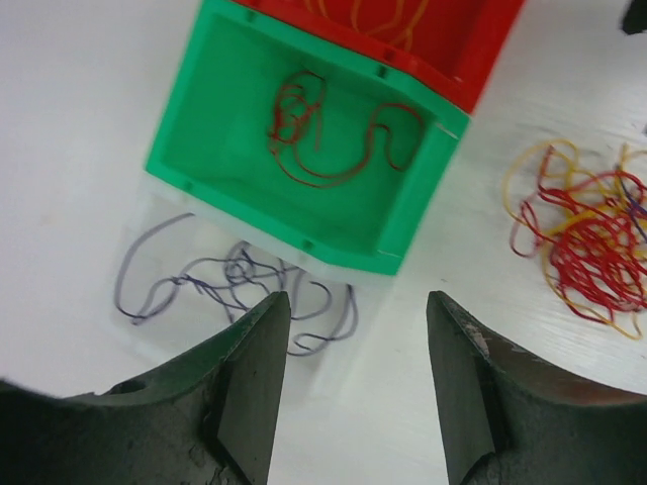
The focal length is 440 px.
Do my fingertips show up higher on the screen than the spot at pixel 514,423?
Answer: yes
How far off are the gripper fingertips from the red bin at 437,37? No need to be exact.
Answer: ~235 millimeters
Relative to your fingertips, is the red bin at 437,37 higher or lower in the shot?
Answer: higher
